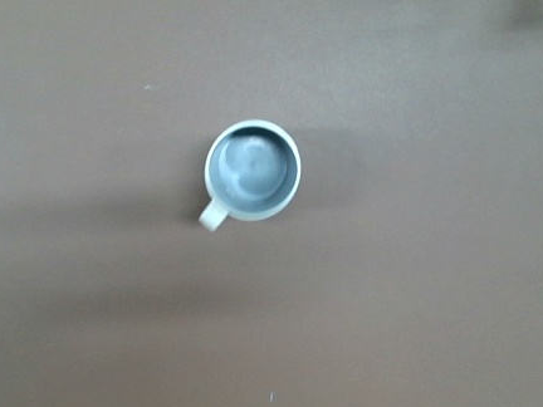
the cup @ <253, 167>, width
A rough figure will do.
90 millimeters.

